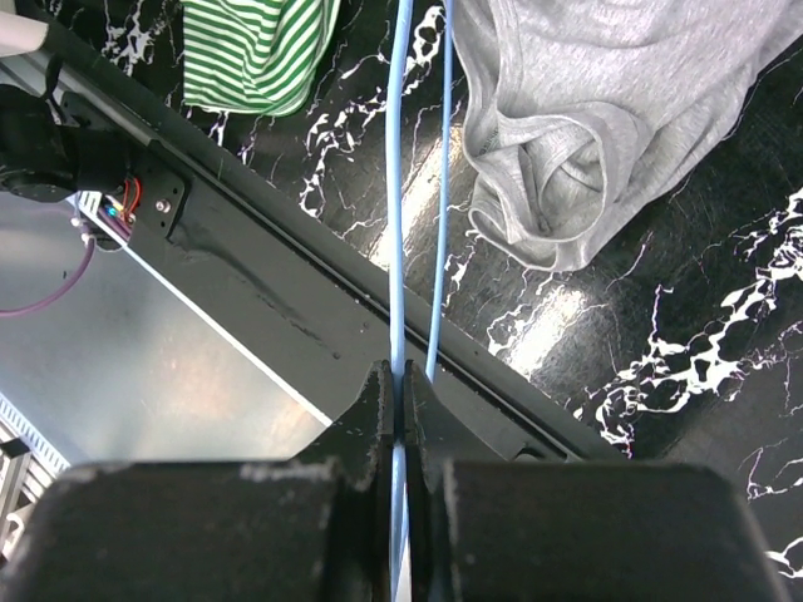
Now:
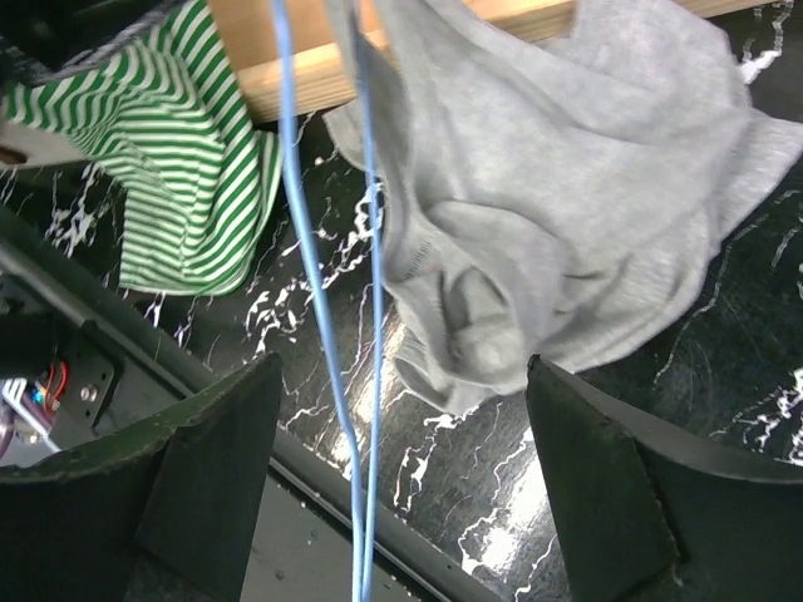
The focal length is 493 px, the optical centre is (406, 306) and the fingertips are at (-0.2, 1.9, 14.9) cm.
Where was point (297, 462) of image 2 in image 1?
[351, 267]
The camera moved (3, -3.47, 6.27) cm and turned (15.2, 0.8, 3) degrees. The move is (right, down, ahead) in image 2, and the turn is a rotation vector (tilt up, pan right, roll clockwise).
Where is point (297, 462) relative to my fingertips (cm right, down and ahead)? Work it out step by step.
Match in image 1: (351, 267)
Lens distortion: small
Without the rotation = (351, 267) rotated by (-15.2, -0.8, -3) degrees = (345, 402)
Disparity in y = 402 - 462 = -60 px
Pixels from centre = 402 - 306 = 96 px
Depth = (focal length * move down - pixels from centre * move ahead) / disparity = (493 * (-3.47) - 96 * 6.27) / (-60) = (-1710.71 - 601.92) / (-60) = -2312.63 / (-60) = 38.5 cm
Right of the camera = (x - centre x) * depth / focal length = (297 - 406) * 38.5 / 493 = -8.5 cm
Down from the camera = (y - centre y) * depth / focal length = (462 - 306) * 38.5 / 493 = 12.2 cm
From the fingertips = (right, down, depth) - fingertips = (-8.5, 12.2, 38.5) - (-0.2, 1.9, 14.9) = (-8.3, 10.3, 23.6) cm
Between the fingers? no
